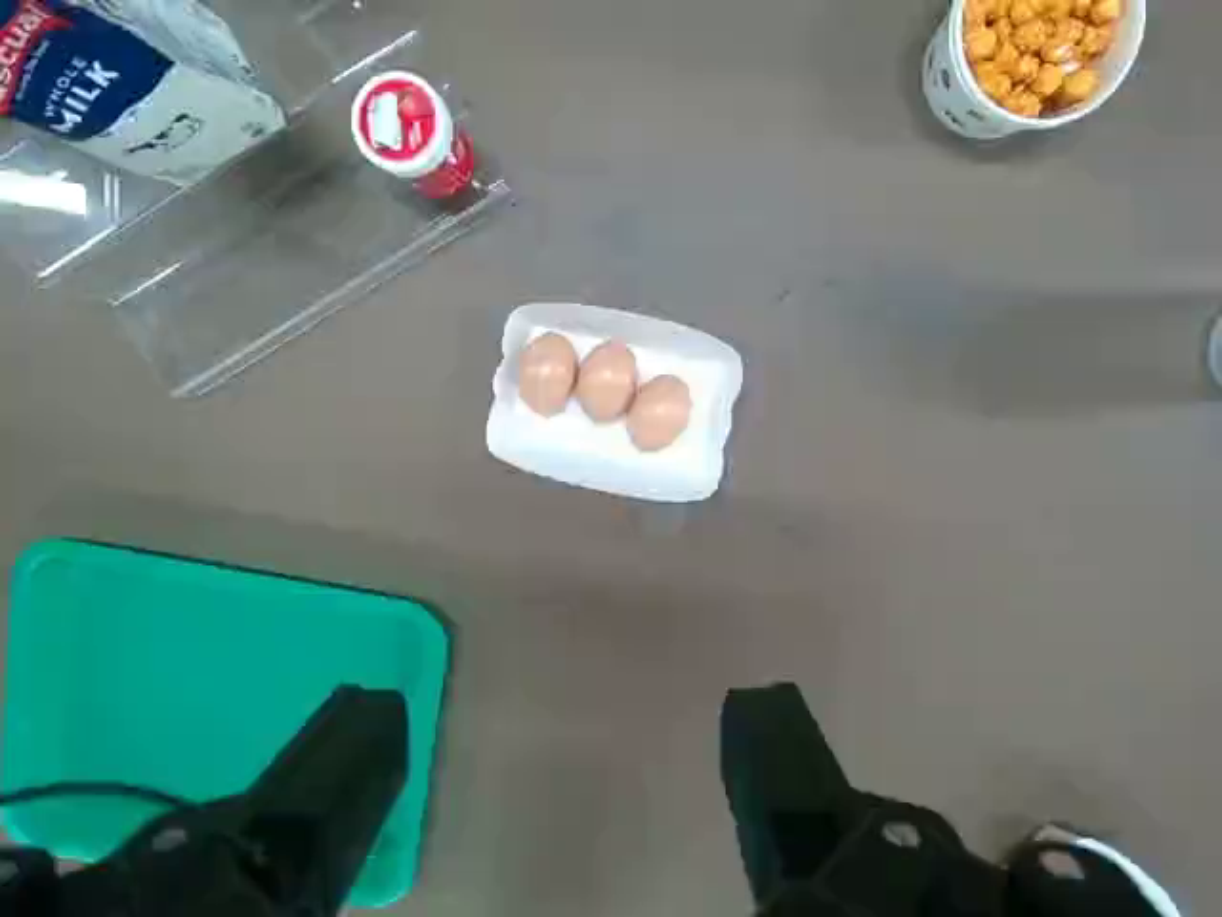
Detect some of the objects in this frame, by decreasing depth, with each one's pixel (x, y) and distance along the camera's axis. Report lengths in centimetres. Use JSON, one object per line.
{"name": "green plastic tray", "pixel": [136, 667], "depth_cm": 58.7}
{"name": "white tray", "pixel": [569, 449], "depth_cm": 54.1}
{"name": "clear plastic container", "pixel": [209, 277], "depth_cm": 53.8}
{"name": "brown egg", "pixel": [661, 409], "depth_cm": 51.8}
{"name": "brown egg", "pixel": [547, 381], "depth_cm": 51.5}
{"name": "brown egg", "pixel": [608, 377], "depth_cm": 51.4}
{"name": "white popcorn cup", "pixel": [951, 92], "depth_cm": 47.6}
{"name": "red and white bottle", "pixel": [401, 125], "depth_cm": 41.4}

